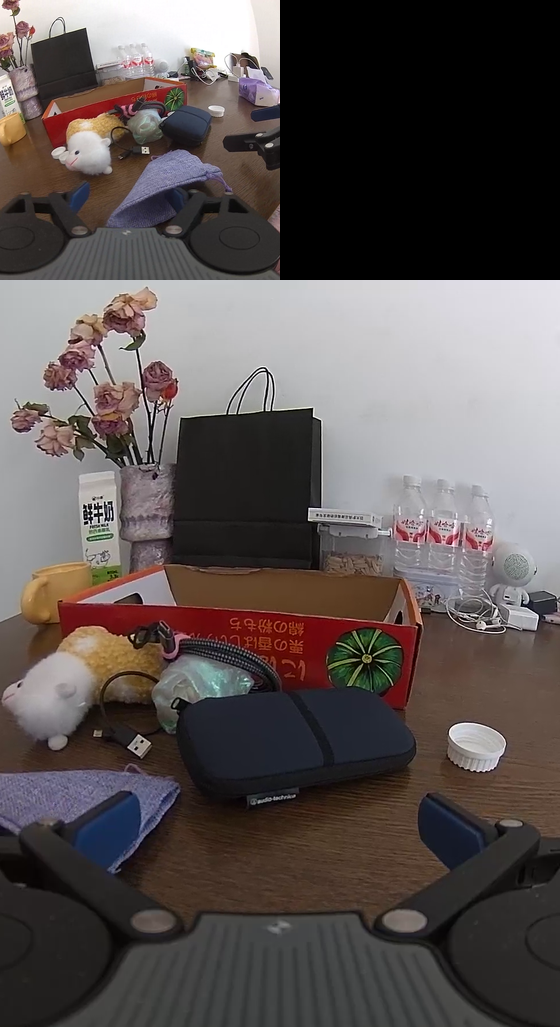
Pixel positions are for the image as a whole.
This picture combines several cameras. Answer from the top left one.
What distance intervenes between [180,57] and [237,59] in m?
0.591

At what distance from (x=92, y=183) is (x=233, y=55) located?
1342 millimetres

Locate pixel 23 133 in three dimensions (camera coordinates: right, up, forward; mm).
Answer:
(-362, 24, 406)

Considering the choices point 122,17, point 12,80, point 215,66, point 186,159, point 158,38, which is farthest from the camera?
point 215,66

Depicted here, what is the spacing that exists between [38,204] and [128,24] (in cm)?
88.4

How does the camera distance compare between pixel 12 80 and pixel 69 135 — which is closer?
pixel 69 135

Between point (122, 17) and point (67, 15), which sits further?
point (122, 17)

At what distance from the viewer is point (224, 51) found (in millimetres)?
982

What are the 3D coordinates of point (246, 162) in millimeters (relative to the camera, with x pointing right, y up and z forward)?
(157, -32, 198)

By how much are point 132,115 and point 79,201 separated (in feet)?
0.592

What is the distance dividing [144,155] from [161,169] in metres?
0.089

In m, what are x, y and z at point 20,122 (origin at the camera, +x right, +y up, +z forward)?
(-0.365, 0.057, 0.393)

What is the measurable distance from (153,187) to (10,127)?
17.85 inches

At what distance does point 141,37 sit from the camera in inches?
29.09

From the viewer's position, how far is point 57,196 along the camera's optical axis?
0.274ft

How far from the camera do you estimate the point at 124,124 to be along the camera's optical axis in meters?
0.281

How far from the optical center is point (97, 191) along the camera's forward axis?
0.621 feet

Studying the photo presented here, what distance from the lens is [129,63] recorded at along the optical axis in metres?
0.728

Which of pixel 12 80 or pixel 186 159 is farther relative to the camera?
pixel 12 80

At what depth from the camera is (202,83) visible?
2.318 feet

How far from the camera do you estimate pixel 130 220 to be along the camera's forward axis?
12.9 centimetres

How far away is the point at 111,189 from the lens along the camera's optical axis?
0.190 m

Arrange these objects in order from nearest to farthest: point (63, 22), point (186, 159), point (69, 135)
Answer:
1. point (186, 159)
2. point (69, 135)
3. point (63, 22)
